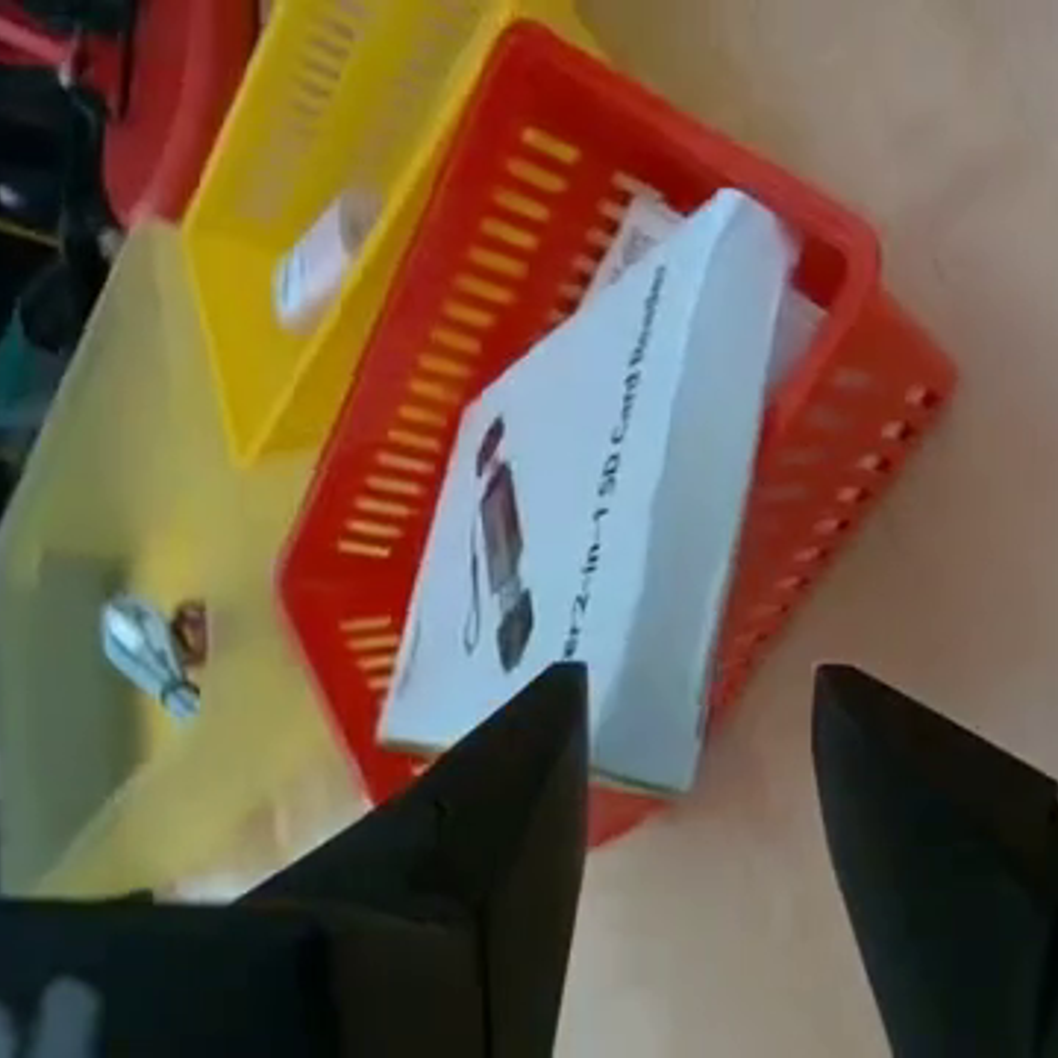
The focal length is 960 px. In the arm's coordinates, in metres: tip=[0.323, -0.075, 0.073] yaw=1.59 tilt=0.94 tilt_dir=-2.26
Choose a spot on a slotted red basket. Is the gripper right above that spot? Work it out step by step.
Slotted red basket: pixel (565, 142)
Spot straight below the gripper: (985, 714)
Error right in the image ≈ -0.060 m
Error up in the image ≈ 0.119 m
Image right, in the arm's axes = (cos(yaw), sin(yaw)) = (cos(1.59), sin(1.59)) = (-0.019, 1.000)
Image up, in the arm's axes = (-sin(yaw), cos(yaw)) = (-1.000, -0.019)
Move = error right × image right + error up × image up = -0.060 × (-0.019, 1.000) + 0.119 × (-1.000, -0.019) = (-0.118, -0.062) m
New position = tip + move = (0.323, -0.075) + (-0.118, -0.062) = (0.205, -0.137) m
Distance to move = √((-0.118)² + (-0.062)²) = 0.133 m
Lined up (within 0.02 m)? 0.133 ≥ 0.02, so no
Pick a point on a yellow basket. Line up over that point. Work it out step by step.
Yellow basket: pixel (362, 63)
Spot straight below the gripper: (985, 714)
Error right in the image ≈ -0.161 m
Error up in the image ≈ 0.201 m
Image right, in the arm's axes = (cos(yaw), sin(yaw)) = (cos(1.59), sin(1.59)) = (-0.019, 1.000)
Image up, in the arm's axes = (-sin(yaw), cos(yaw)) = (-1.000, -0.019)
Move = error right × image right + error up × image up = -0.161 × (-0.019, 1.000) + 0.201 × (-1.000, -0.019) = (-0.198, -0.165) m
New position = tip + move = (0.323, -0.075) + (-0.198, -0.165) = (0.125, -0.240) m
Distance to move = √((-0.198)² + (-0.165)²) = 0.258 m
Lined up already (within 0.02 m)? 0.258 ≥ 0.02, so no
